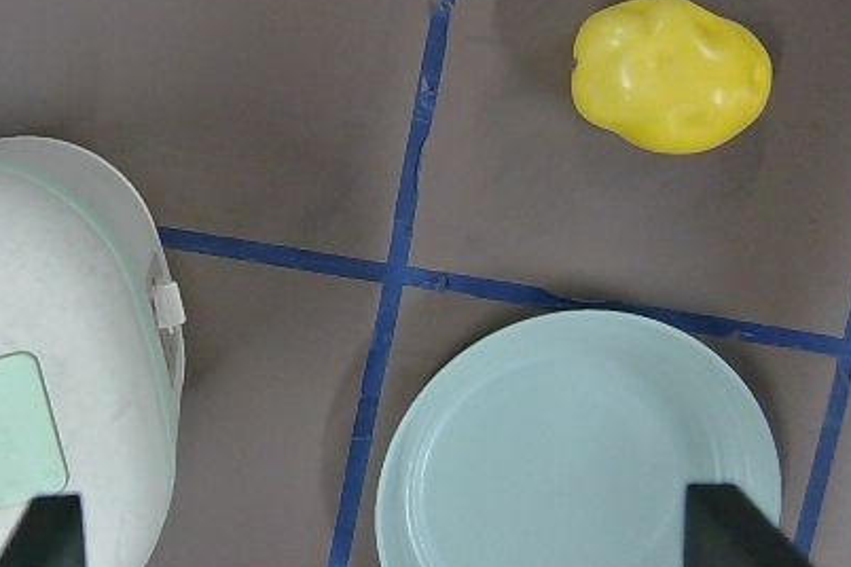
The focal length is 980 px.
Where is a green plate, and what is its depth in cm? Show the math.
Position in the image: (542, 462)
Opposite edges: (379, 486), (780, 486)
Span in pixels = 780 − 379 = 401 px
Physical span ≈ 20.1 cm
Depth = focal length × physical span / span in pixels = 980 × 20.1 / 401 = 49.1 cm
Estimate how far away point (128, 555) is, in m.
0.305
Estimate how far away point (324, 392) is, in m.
0.487
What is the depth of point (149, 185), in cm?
47.1
